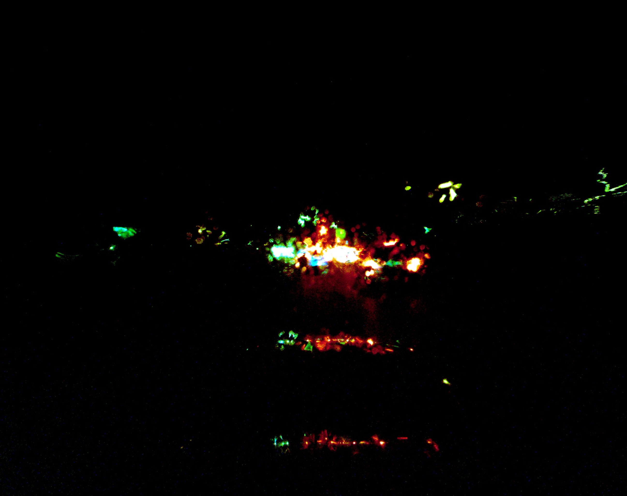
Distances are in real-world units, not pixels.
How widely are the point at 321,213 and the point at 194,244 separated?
3059cm

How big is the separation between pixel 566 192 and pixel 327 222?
45.0m

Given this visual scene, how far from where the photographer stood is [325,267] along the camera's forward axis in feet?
47.7

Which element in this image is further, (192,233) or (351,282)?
(192,233)

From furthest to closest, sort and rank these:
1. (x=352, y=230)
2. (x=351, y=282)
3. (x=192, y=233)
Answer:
(x=352, y=230) > (x=192, y=233) > (x=351, y=282)

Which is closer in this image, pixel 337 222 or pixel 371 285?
pixel 371 285

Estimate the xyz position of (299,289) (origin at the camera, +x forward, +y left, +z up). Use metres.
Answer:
(8.61, 0.67, -1.55)

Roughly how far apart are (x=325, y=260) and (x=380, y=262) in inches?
259

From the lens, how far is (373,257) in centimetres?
821

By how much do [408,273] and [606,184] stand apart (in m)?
21.0

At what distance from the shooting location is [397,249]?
8122 millimetres

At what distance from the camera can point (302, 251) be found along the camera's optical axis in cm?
2761

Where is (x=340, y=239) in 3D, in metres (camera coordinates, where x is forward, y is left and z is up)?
(61.97, -6.07, 1.86)

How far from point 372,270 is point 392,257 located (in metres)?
0.82

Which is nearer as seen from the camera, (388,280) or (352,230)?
(388,280)

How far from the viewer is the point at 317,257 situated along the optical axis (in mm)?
14550

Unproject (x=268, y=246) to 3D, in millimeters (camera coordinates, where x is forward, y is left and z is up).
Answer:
(53655, 11294, -88)

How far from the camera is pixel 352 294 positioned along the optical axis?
25.4 ft

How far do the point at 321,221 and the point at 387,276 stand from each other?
54.4m

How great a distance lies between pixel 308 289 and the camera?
858 centimetres

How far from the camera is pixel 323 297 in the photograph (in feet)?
23.7

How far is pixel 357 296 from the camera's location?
7374 mm

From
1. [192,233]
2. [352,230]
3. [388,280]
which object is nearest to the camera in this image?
[388,280]
